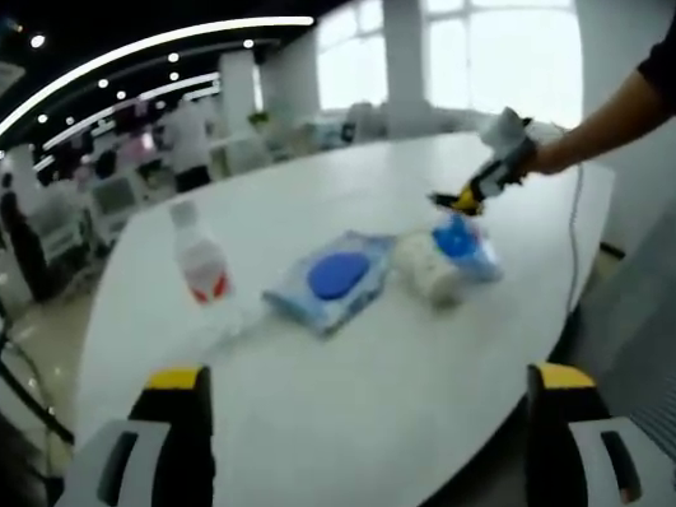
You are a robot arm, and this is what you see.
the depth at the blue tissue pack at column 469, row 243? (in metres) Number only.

0.372

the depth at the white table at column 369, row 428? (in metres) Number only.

0.199

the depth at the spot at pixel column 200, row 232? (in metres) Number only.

0.256

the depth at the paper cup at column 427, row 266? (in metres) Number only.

0.311

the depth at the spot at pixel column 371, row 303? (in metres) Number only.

0.342

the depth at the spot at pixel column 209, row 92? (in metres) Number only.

4.823

